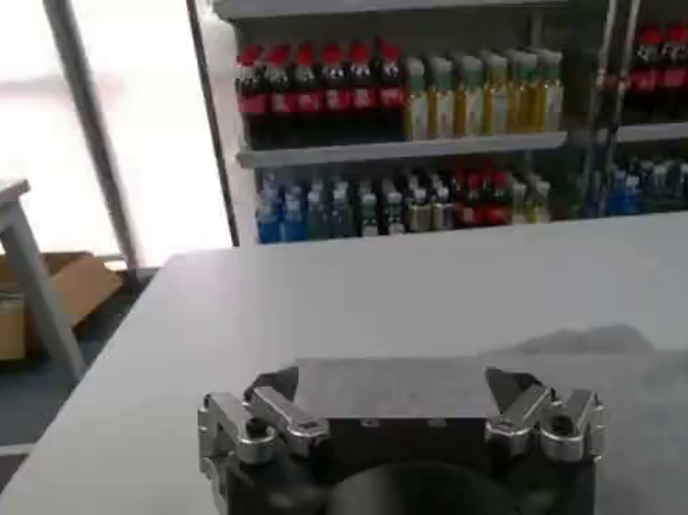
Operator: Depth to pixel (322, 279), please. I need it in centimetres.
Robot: around 45 cm
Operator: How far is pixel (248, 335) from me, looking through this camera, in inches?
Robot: around 15 in
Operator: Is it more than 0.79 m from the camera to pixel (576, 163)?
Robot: yes
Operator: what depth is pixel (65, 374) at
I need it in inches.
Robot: around 41 in
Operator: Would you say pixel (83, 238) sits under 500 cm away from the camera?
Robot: yes
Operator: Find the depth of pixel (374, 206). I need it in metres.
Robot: around 1.33 m
